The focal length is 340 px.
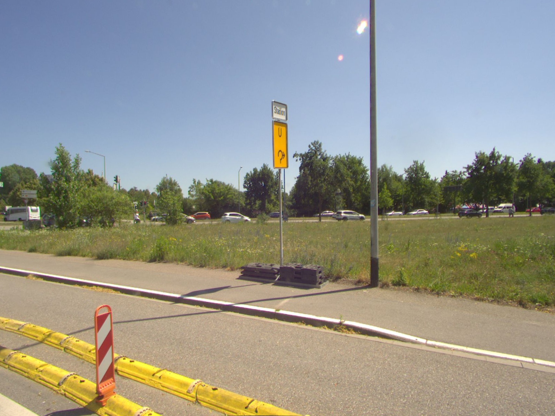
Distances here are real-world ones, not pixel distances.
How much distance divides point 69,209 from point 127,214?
4093 mm

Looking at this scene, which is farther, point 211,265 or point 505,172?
point 505,172

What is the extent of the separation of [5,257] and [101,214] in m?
16.8

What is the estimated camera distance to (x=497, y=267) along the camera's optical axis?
24.6 ft

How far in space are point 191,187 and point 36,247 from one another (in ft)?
190

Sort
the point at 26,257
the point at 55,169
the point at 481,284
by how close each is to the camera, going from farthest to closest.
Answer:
1. the point at 55,169
2. the point at 26,257
3. the point at 481,284

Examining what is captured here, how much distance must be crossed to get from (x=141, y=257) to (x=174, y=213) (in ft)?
75.5

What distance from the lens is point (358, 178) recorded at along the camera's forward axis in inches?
2856

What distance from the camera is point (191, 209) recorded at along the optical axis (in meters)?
72.4

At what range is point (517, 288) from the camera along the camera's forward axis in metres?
6.12

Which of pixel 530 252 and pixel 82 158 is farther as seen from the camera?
pixel 82 158

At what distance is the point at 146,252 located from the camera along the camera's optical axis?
1019cm

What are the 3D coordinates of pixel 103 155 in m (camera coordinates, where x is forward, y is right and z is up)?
(49.49, -25.97, 7.48)

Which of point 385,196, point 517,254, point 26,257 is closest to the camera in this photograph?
point 517,254

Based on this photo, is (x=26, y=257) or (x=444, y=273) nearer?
(x=444, y=273)

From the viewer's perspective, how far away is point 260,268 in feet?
23.2

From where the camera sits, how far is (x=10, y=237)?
49.9ft

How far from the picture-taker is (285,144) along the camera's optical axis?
23.7 ft

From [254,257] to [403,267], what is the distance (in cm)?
378

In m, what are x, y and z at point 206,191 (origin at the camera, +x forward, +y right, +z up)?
(65.02, -13.70, 3.09)

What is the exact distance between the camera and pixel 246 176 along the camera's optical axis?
69857 mm

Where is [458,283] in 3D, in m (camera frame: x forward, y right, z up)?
(6.72, 3.48, -1.39)

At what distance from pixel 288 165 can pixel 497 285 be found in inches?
174
